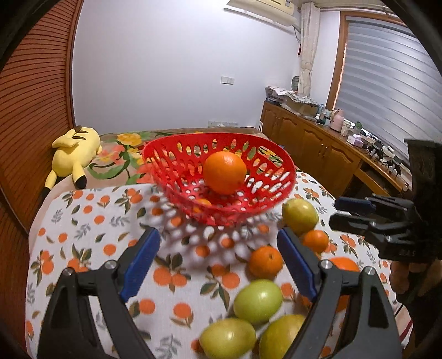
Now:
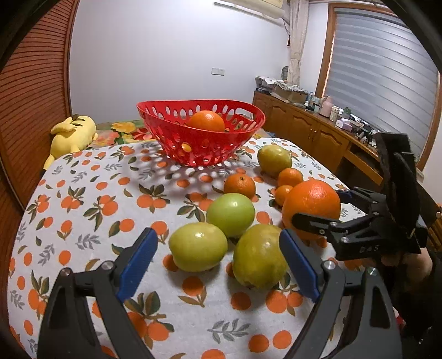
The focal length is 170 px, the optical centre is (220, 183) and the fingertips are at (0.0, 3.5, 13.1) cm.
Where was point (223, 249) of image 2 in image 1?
[252, 343]
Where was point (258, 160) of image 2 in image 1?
[283, 215]
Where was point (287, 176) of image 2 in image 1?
[314, 241]
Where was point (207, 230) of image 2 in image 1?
[237, 330]
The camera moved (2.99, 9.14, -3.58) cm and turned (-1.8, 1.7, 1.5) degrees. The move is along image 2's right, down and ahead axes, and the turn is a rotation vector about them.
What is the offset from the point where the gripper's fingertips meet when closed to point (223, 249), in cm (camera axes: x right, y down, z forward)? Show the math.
In image 1: (252, 343)
Lens distortion: too large to triangulate
Depth ≈ 15.2 cm
Right of the camera ≈ 0.4 cm
Down from the camera ≈ 6.2 cm
Offset = (right, down, depth) − fingertips = (0.4, 6.2, 15.2) − (0.0, 3.5, 13.1) = (0.4, 2.7, 2.1) cm
Would the fingertips close on that exact spot? no
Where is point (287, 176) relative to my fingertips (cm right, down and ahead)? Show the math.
In image 1: (314, 241)
Lens distortion: too large to triangulate
Depth ≈ 26.7 cm
Right of the camera ≈ 11.2 cm
Down from the camera ≈ -1.2 cm
Offset = (right, down, depth) − fingertips = (11.2, -1.2, 26.7) − (0.0, 3.5, 13.1) = (11.2, -4.7, 13.6) cm
Would the fingertips close on that exact spot? no
